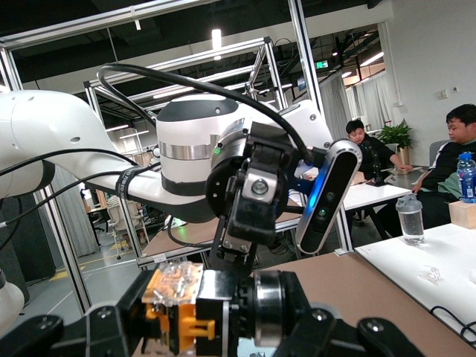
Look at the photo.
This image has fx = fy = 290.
**The small bottle at x=409, y=207: how long in centimetres? Tell me briefly.**
Approximately 19.8cm.

**Checking: how far is the small bottle at x=409, y=207 from my camera right now in centimetres? Tell me briefly.**
I'd say 115.5cm.

